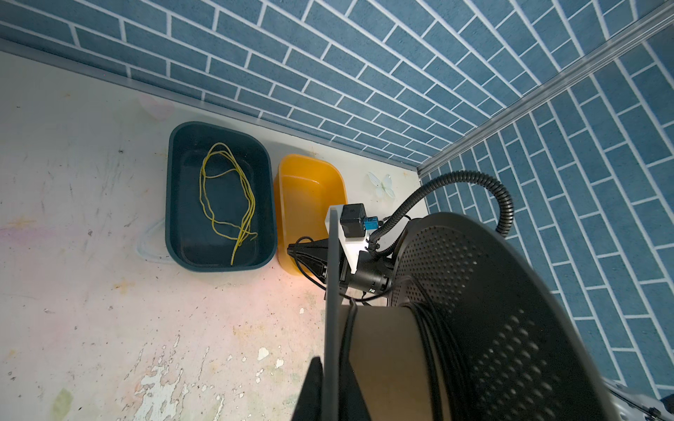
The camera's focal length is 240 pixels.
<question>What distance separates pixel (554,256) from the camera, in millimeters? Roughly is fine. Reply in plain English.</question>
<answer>Close to 612 mm.</answer>
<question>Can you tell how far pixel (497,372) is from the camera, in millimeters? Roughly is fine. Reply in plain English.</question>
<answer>Estimated at 85 mm.</answer>
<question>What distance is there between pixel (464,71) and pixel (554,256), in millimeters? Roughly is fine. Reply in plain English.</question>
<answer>Straight line: 494 mm.</answer>
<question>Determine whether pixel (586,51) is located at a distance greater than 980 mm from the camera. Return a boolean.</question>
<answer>false</answer>
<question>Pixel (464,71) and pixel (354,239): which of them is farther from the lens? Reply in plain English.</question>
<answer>My answer is pixel (464,71).</answer>
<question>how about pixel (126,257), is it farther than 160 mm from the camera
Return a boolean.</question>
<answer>true</answer>
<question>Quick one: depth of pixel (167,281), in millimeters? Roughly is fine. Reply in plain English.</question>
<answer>Close to 370 mm.</answer>
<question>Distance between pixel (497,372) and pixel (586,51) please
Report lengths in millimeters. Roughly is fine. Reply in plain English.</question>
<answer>Close to 828 mm.</answer>
